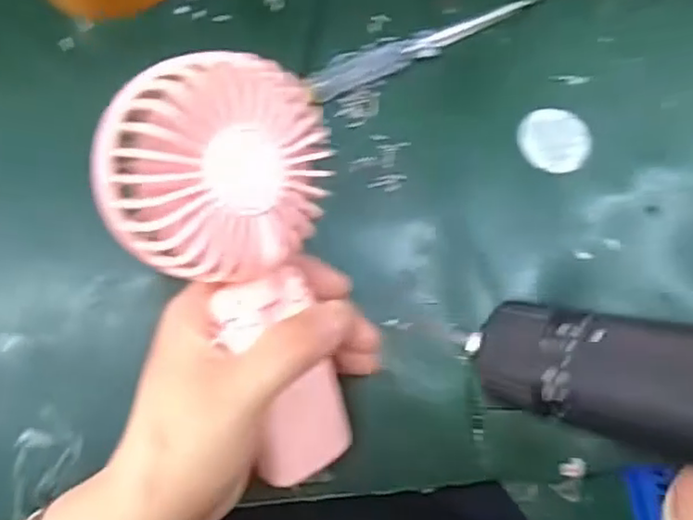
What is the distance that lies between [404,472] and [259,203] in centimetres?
16.4

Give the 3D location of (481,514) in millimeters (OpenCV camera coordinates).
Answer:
(76, 150, 401)

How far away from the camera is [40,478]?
0.968ft

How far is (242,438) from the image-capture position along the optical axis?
0.813 ft

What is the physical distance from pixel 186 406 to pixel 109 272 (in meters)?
0.115

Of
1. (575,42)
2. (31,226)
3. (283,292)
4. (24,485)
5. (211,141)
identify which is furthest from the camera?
(575,42)

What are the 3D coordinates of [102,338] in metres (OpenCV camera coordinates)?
(-0.124, 0.040, 0.309)

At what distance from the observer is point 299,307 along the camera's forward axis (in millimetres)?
268

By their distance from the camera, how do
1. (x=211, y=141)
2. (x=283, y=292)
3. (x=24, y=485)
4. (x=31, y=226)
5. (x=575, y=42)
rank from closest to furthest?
(x=211, y=141) < (x=283, y=292) < (x=24, y=485) < (x=31, y=226) < (x=575, y=42)

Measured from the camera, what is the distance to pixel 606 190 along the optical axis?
0.355 m

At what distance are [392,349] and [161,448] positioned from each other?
5.10 inches

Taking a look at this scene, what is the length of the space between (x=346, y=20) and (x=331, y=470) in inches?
9.28

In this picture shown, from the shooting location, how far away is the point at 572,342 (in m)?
0.187

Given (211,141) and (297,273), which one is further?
(297,273)

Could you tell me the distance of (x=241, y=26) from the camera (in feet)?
1.134

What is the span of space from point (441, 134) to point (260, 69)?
141 millimetres

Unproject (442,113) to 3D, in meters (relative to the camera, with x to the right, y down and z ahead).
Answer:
(0.048, -0.077, 0.347)

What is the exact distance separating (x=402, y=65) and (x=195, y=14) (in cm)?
11.8

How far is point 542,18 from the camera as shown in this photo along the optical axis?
0.353 meters

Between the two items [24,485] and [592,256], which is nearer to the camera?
[24,485]

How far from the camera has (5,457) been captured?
11.59 inches

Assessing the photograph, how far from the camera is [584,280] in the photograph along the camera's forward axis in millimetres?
346

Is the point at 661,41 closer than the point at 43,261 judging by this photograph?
No
